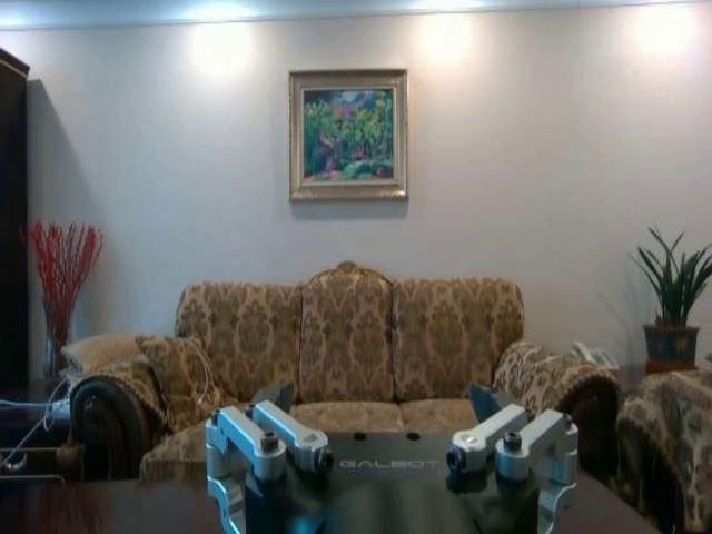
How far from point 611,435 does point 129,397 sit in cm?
198.5

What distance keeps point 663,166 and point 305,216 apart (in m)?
2.382

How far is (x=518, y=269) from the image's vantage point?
2.391m

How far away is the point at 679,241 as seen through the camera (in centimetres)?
236.2

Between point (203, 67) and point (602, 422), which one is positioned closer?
point (602, 422)

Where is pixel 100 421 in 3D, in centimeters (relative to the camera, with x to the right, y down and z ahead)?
(-108.1, 46.2, 150.1)

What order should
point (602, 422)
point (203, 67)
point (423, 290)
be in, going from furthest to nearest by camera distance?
point (203, 67), point (423, 290), point (602, 422)

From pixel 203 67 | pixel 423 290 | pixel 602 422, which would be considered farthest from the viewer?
pixel 203 67

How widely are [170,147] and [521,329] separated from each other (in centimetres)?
241.2

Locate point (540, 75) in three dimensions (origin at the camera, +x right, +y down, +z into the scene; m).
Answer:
(1.205, -0.993, 2.398)

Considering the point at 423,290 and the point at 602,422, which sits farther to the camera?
the point at 423,290

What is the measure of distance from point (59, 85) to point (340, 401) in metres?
2.518

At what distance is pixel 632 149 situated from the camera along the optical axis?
7.794ft

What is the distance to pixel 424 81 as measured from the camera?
7.941 feet

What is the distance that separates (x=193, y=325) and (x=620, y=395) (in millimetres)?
2123

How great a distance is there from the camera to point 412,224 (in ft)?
7.929

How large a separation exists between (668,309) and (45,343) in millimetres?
4025

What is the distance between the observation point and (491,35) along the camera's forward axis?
241.1cm

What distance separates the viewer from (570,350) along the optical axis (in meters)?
2.357

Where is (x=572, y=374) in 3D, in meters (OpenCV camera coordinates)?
(0.857, 0.304, 1.448)

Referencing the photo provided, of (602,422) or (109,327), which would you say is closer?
(602,422)

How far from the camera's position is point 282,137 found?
244.1cm

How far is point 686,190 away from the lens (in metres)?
2.362
